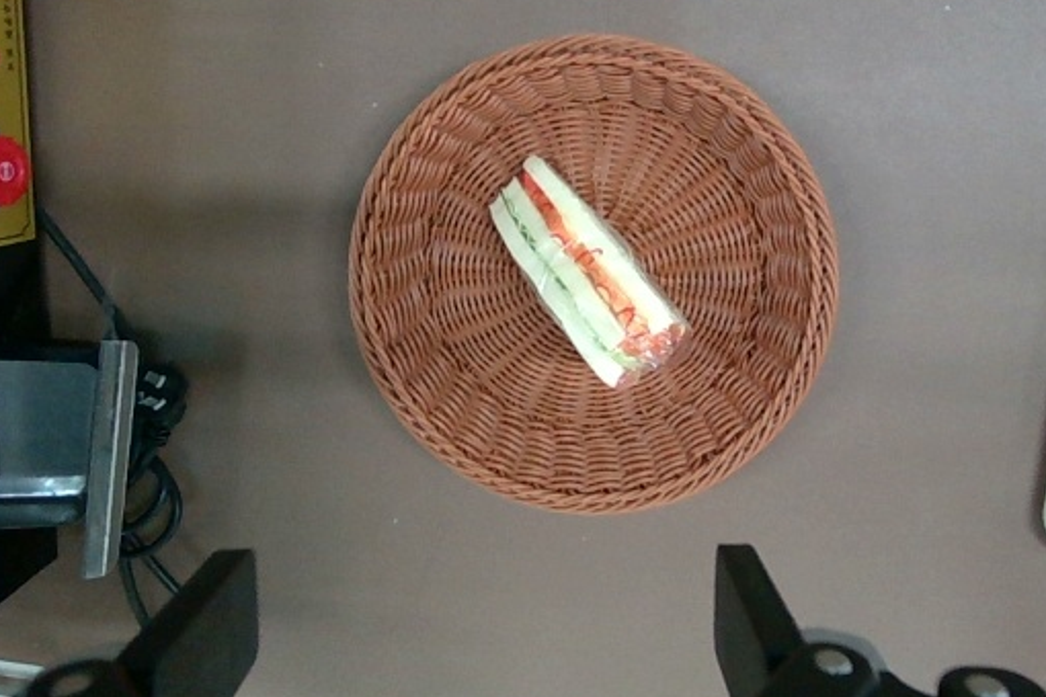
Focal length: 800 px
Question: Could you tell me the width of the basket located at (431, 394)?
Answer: 29.1 cm

